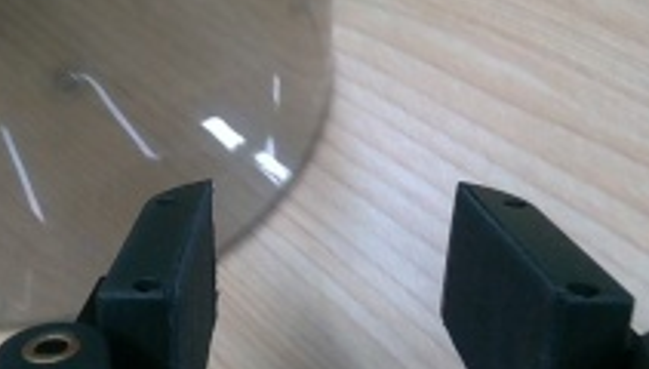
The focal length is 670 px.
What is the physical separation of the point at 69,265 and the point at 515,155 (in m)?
0.106

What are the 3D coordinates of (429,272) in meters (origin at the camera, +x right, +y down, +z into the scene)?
(0.022, 0.019, 0.145)

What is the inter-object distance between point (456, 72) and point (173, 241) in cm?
11.3

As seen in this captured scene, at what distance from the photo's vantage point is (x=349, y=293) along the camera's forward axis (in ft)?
0.469

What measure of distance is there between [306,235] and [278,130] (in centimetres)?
2.9

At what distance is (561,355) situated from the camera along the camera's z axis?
2.94 inches

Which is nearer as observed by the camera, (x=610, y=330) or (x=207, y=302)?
(x=610, y=330)

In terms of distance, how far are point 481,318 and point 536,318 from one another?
0.054 ft

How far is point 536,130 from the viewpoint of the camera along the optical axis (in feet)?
0.542

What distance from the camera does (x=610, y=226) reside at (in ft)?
0.491

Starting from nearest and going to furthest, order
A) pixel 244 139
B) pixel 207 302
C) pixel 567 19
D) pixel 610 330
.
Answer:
pixel 610 330
pixel 207 302
pixel 244 139
pixel 567 19

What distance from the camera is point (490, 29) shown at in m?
0.185

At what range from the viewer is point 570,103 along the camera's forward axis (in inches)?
6.67

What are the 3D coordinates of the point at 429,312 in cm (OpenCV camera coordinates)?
(2.1, 2.7, 14.0)

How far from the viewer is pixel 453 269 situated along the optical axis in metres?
0.107

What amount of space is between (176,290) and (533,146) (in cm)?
11.2

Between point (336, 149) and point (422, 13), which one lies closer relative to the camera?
point (336, 149)

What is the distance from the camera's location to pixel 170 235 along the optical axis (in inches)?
3.37

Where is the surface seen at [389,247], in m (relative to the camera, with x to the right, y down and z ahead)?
(0.014, 0.014, 0.149)

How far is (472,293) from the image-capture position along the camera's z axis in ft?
0.317

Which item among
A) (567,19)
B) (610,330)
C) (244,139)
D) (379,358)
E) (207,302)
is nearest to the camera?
(610,330)

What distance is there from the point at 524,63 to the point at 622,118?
0.028 meters
